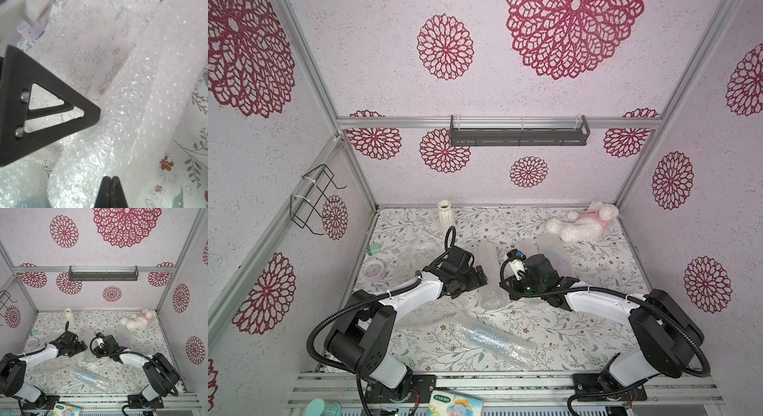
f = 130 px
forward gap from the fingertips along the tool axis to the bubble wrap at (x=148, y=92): 0.057 m
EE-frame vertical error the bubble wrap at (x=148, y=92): up: 0.046 m
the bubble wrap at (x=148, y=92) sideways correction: right: 0.034 m
